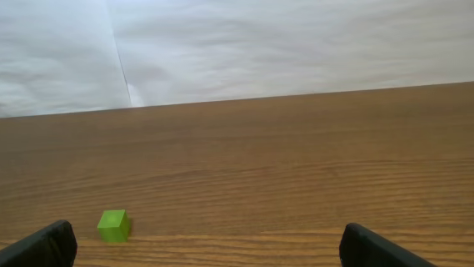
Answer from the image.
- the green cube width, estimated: 3cm
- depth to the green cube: 31cm
